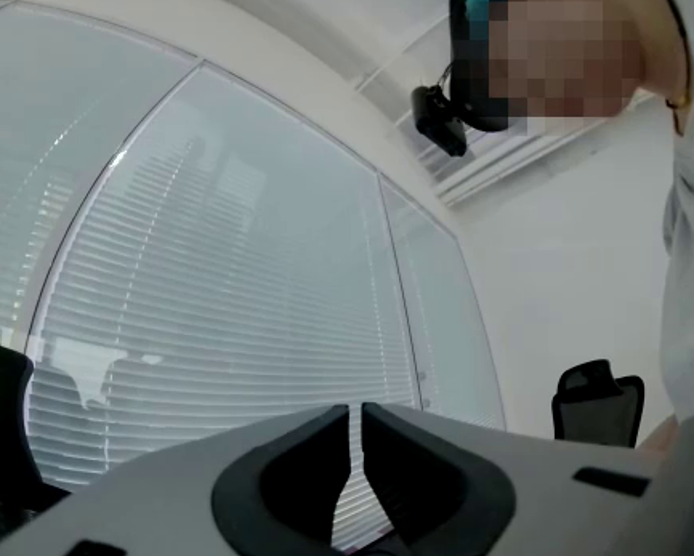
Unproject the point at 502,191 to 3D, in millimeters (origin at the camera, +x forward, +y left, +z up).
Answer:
(2109, -1547, 895)

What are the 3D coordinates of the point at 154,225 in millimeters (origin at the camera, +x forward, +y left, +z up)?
(480, 447, 129)

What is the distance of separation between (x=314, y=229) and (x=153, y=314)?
58.9cm

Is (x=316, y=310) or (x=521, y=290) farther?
(x=521, y=290)

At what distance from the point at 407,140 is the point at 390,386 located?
93.75 inches

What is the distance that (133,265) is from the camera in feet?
1.365

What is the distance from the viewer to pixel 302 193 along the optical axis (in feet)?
3.004

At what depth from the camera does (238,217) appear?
0.662m

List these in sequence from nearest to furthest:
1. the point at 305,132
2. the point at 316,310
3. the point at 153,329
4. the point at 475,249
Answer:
the point at 153,329
the point at 316,310
the point at 305,132
the point at 475,249

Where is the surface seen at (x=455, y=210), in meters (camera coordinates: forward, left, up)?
(2.434, -1.169, 0.742)

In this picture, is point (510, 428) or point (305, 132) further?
point (510, 428)

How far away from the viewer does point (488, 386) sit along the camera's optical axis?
52.86 inches

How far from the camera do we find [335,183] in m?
1.113

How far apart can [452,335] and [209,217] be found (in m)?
1.281

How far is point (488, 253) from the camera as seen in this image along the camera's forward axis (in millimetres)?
2015

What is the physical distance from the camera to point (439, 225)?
75.94 inches

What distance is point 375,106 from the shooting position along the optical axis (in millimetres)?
1942

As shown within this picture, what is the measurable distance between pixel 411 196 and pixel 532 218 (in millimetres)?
1170

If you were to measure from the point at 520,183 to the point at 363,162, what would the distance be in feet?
5.592

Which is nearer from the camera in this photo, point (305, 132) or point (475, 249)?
point (305, 132)

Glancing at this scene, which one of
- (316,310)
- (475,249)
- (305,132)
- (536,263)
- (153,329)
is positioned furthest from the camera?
(475,249)

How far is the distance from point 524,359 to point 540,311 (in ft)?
1.294

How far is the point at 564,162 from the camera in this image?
1.675 metres
